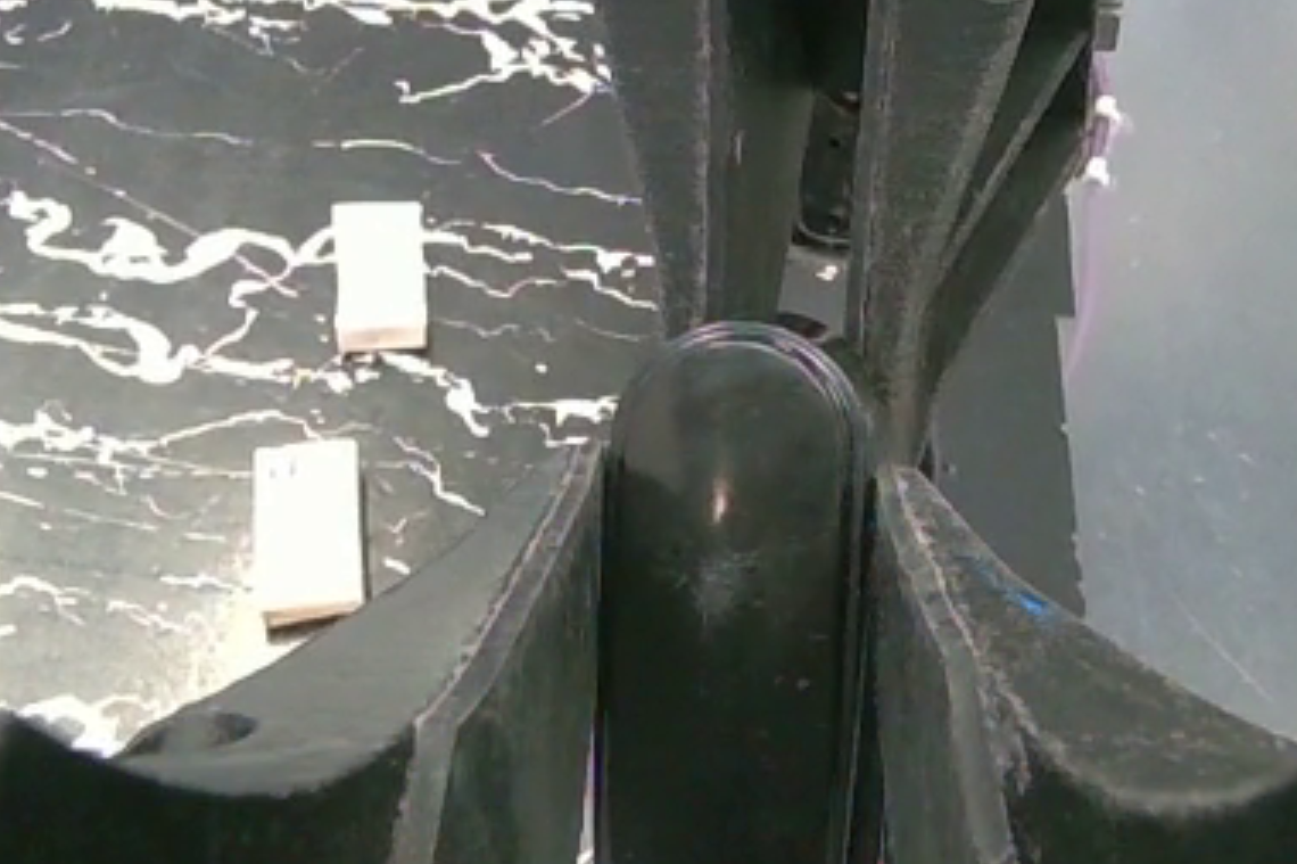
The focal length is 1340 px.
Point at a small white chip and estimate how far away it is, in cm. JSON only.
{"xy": [377, 230], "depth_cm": 47.2}
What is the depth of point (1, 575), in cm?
39.4
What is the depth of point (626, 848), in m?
0.14
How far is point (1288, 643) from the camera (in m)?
0.47
